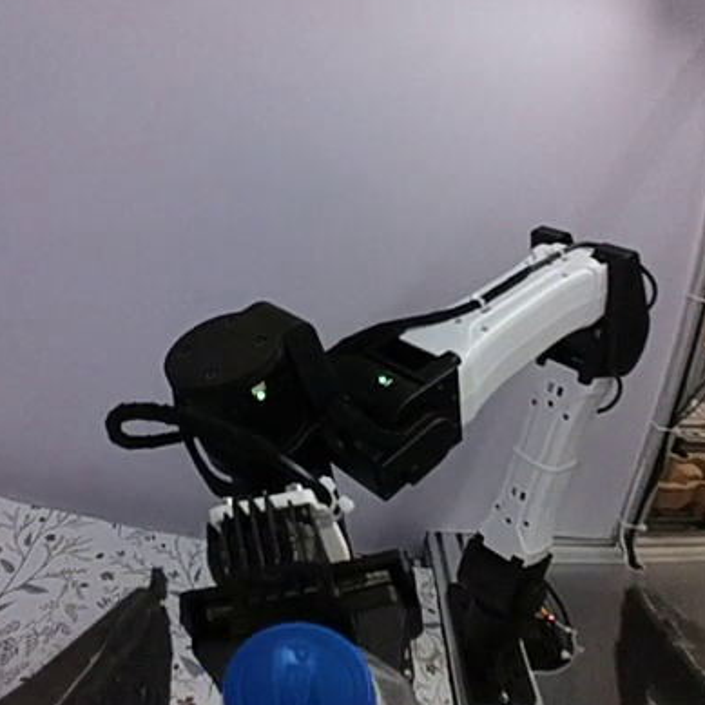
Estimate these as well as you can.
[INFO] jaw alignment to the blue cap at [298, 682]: Left 1.8 cm, then down 2.1 cm
